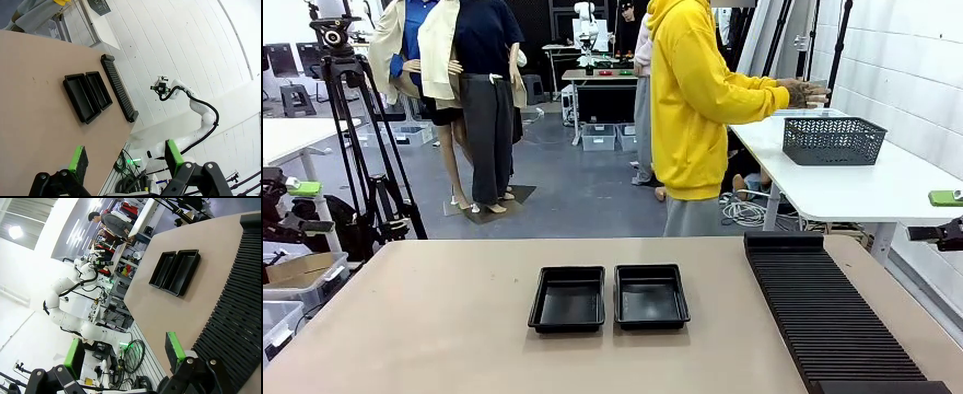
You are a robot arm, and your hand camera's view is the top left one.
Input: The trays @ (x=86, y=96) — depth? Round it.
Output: Approximately 0.61 m.
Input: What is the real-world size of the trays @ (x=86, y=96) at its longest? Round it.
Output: Approximately 0.19 m.
